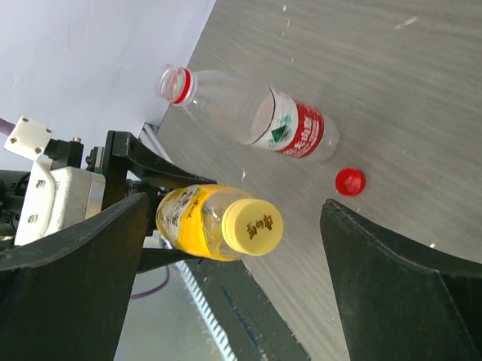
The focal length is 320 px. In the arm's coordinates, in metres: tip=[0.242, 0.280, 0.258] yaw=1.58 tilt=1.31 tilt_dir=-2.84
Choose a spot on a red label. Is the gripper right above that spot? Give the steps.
Red label: at (286, 124)
Where the gripper would land: (421, 235)
Offset right in the picture ~ -0.070 m
Offset up in the picture ~ 0.105 m
Picture right, in the arm's axes = (cos(yaw), sin(yaw)) = (cos(1.58), sin(1.58)) = (-0.009, 1.000)
Picture up, in the arm's axes = (-sin(yaw), cos(yaw)) = (-1.000, -0.009)
Move = offset right * picture right + offset up * picture up = -0.070 * (-0.009, 1.000) + 0.105 * (-1.000, -0.009) = (-0.104, -0.071) m
Target = tip + move = (0.242, 0.280) + (-0.104, -0.071) = (0.138, 0.209) m
Distance to move = sqrt((-0.104)**2 + (-0.071)**2) = 0.126 m
Lined up (within 0.02 m)? 0.126 >= 0.02, so no
